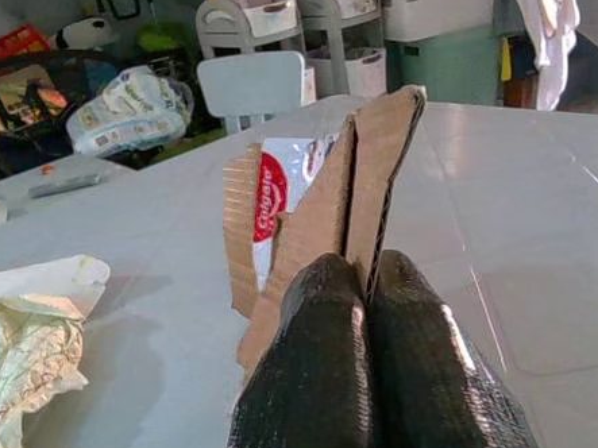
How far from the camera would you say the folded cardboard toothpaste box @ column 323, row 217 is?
around 126 mm
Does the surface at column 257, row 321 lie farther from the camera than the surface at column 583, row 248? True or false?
false
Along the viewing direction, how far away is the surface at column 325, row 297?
around 74 mm
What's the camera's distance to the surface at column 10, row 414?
around 206 mm
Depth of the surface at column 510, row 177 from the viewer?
around 421 mm
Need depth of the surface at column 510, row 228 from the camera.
around 350 mm
